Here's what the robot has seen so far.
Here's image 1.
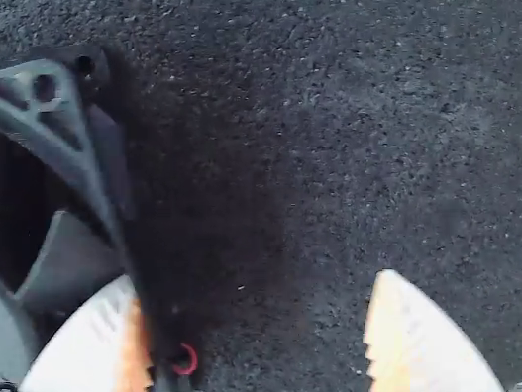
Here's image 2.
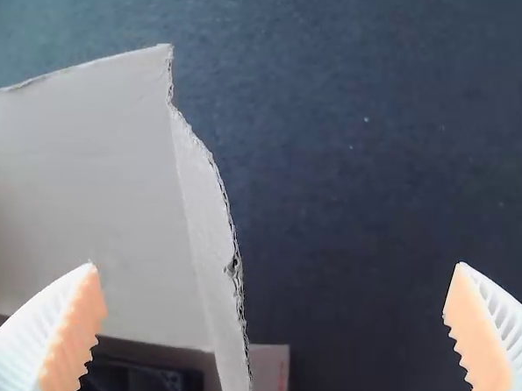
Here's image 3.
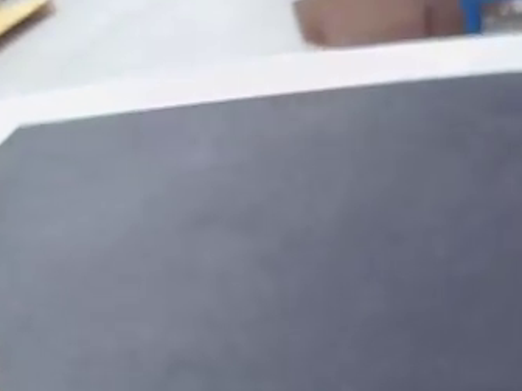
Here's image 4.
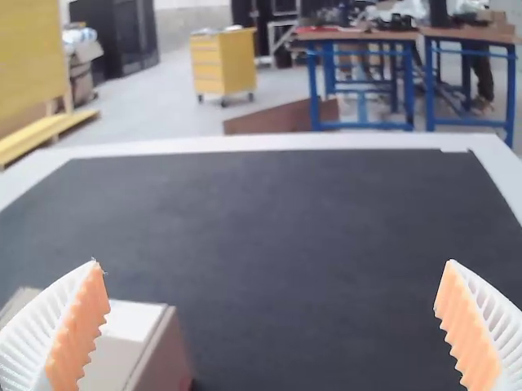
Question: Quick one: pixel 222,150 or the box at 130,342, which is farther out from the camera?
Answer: pixel 222,150

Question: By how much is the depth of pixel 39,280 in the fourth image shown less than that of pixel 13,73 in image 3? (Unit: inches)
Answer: 121.2 inches

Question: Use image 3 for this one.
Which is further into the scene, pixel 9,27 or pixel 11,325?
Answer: pixel 9,27

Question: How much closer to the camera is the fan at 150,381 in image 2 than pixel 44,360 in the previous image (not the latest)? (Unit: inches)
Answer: 15.1 inches

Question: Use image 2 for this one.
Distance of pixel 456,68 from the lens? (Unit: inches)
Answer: 11.3 inches

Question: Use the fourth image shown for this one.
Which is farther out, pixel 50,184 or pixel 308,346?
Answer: pixel 50,184

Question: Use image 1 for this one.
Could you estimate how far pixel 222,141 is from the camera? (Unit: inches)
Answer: 4.2 inches

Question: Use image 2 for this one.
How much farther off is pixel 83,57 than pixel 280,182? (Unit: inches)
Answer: 3.8 inches

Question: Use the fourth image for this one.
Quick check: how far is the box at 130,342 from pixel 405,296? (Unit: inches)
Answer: 11.9 inches

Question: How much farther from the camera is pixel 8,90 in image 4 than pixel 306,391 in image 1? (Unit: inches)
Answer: 128.1 inches

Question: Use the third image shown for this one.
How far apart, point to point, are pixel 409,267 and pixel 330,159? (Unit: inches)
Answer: 8.6 inches

